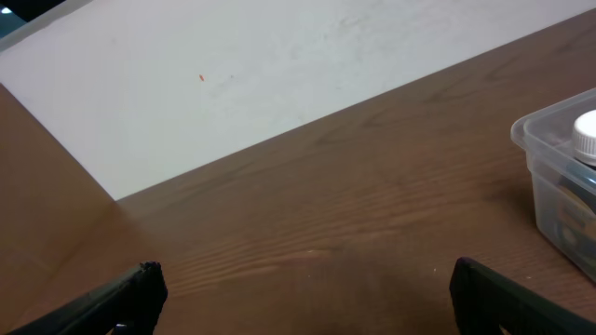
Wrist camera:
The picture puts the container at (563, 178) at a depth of 0.184 m.
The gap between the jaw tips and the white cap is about 0.180 m.
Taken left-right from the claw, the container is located 0.163 m right.
